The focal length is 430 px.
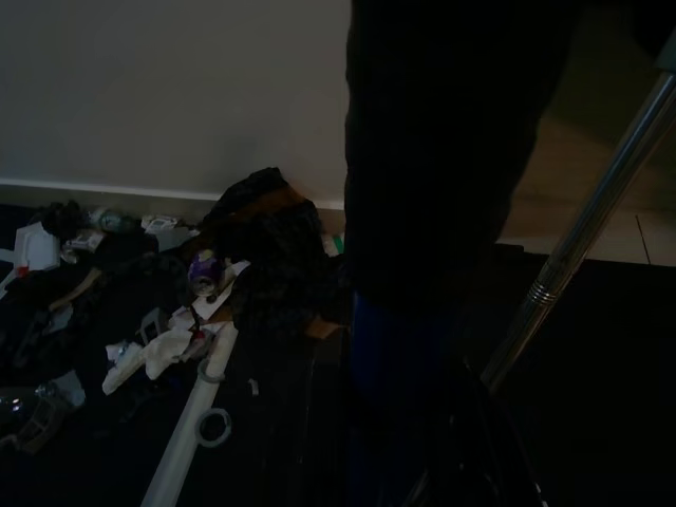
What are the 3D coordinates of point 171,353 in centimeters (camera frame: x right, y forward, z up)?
(-31.8, 80.9, -18.8)

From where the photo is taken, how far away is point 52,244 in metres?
1.056

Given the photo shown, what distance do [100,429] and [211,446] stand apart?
8.58 inches

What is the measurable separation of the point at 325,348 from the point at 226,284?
84.1 centimetres

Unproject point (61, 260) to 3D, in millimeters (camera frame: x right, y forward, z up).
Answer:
(-678, 1041, -17)

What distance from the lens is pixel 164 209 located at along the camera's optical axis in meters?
1.054

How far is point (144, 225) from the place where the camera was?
106.5cm

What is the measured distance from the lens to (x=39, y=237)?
1.070m

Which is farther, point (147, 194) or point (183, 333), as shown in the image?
point (147, 194)

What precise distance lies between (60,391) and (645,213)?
1242 millimetres

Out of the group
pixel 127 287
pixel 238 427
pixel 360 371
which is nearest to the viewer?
pixel 360 371

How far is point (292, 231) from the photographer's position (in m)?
0.870

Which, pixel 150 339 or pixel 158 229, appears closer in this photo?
pixel 150 339

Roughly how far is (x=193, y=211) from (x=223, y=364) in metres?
0.402

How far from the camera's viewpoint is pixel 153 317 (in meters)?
0.863

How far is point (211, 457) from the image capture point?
0.712m

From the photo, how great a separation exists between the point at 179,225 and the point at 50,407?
465 millimetres

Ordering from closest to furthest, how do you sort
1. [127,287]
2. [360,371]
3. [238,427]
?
1. [360,371]
2. [238,427]
3. [127,287]

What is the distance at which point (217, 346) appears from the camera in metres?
0.843

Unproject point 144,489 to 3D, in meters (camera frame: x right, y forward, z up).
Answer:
(-0.318, 0.694, -0.383)

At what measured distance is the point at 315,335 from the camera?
2.745 ft

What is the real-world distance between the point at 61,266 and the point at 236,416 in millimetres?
612
